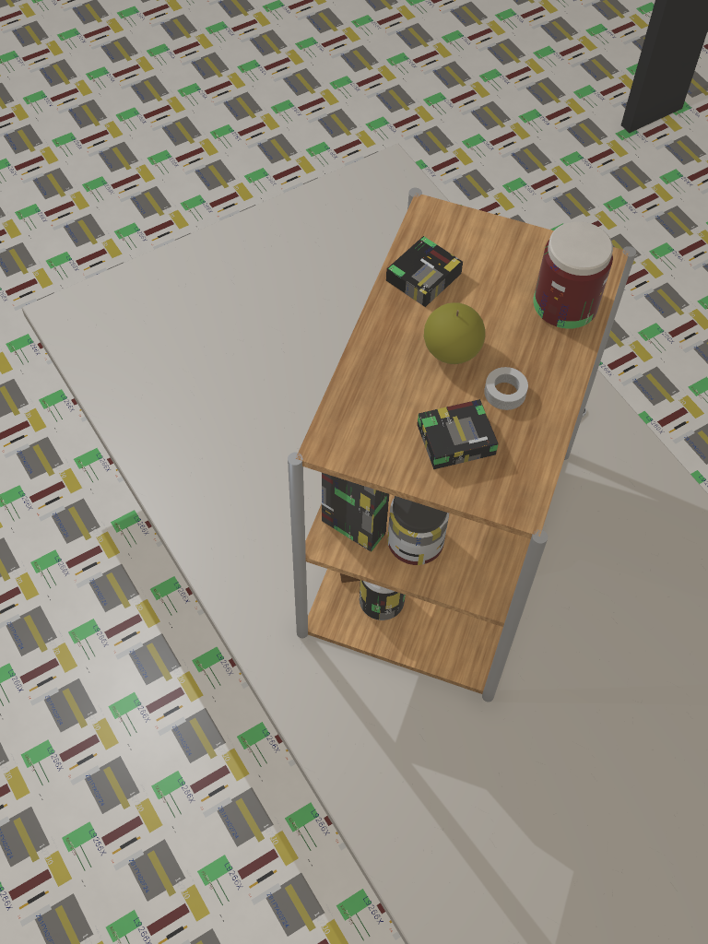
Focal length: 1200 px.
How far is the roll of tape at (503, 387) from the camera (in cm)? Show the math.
Real size ≈ 5.2 cm
Edges: (485, 384), (526, 392)
Size in pixels = sqrt((526 - 485)^2 + (392 - 384)^2) = 42 px
Distance = focal length * real size / size in pixels = 1200 * 5.2 / 42 = 148.6 cm
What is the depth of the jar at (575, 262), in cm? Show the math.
Real size ≈ 14.0 cm
Edges: (557, 326), (588, 223)
Size in pixels = sqrt((588 - 557)^2 + (326 - 223)^2) = 108 px
Distance = focal length * real size / size in pixels = 1200 * 14.0 / 108 = 155.6 cm
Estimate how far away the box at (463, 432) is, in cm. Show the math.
Real size ≈ 8.6 cm
Edges: (423, 442), (490, 426)
Size in pixels = sqrt((490 - 423)^2 + (442 - 426)^2) = 69 px
Distance = focal length * real size / size in pixels = 1200 * 8.6 / 69 = 149.6 cm
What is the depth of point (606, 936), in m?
1.716
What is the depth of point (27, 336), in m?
3.103
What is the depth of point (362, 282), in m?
2.327
